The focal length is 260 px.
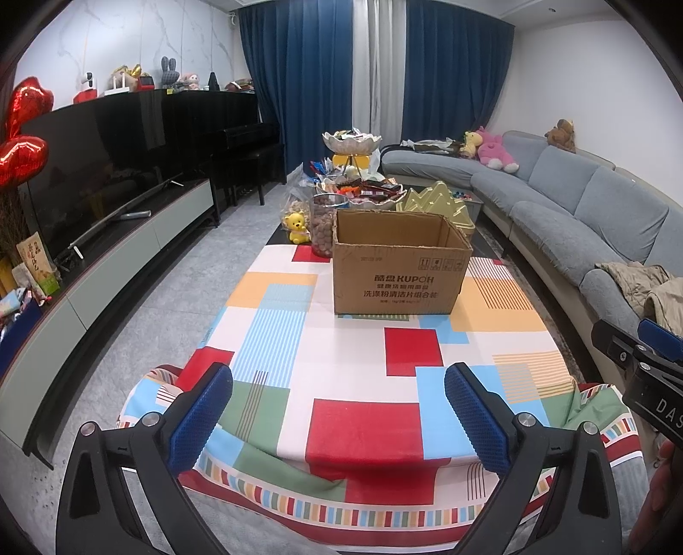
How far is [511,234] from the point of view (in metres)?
1.340

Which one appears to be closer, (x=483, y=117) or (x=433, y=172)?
(x=433, y=172)

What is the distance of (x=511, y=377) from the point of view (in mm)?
363

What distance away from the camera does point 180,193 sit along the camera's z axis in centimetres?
137.7

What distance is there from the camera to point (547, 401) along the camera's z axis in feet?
1.019

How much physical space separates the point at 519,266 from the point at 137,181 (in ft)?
8.173

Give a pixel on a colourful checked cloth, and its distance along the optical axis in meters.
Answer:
[354,380], 0.380 meters

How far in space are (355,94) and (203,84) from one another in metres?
1.513

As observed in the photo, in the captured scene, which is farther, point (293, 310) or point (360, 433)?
point (293, 310)

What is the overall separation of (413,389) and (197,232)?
1.895 m

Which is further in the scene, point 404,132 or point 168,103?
point 404,132

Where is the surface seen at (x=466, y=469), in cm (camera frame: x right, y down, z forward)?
(19.5, 27.3, 29.6)

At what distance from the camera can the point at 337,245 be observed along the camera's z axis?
399mm

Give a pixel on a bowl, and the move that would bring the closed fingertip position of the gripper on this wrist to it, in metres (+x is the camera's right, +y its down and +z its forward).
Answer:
(366, 190), offset (0.083, -0.325, 0.593)

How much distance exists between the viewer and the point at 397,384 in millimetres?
373

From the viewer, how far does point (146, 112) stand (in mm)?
1055

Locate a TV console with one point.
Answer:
(107, 256)

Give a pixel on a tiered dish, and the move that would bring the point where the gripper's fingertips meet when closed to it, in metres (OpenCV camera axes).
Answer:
(350, 143), offset (0.037, -0.478, 0.577)

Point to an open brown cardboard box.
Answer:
(398,267)

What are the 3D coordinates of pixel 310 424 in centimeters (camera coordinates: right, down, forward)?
(-3.8, 18.1, 32.2)

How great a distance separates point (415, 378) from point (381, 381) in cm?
5.4

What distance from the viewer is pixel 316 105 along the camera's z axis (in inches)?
88.54
